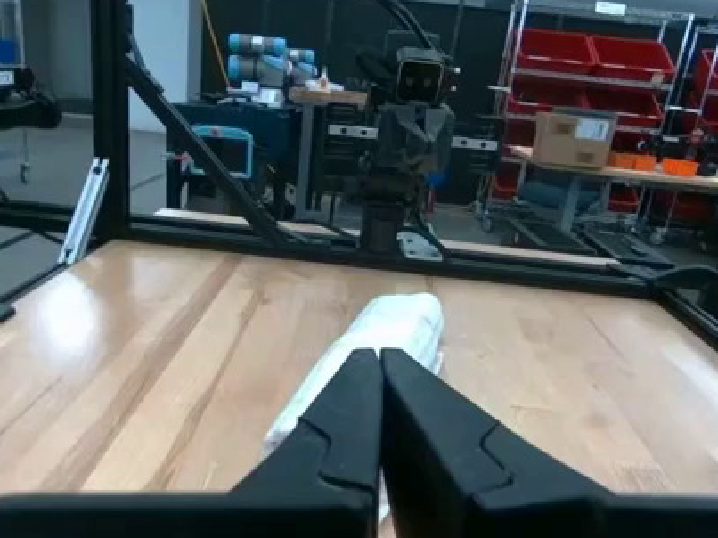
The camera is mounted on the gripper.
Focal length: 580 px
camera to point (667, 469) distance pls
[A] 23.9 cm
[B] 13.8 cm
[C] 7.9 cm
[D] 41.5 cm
[D] 41.5 cm
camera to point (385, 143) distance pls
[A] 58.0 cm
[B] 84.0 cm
[A] 58.0 cm
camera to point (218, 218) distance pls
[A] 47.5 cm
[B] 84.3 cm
[B] 84.3 cm
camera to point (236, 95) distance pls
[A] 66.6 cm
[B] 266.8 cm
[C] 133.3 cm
[B] 266.8 cm
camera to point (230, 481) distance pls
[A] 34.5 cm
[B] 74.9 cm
[A] 34.5 cm
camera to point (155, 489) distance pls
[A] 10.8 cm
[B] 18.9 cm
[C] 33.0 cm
[C] 33.0 cm
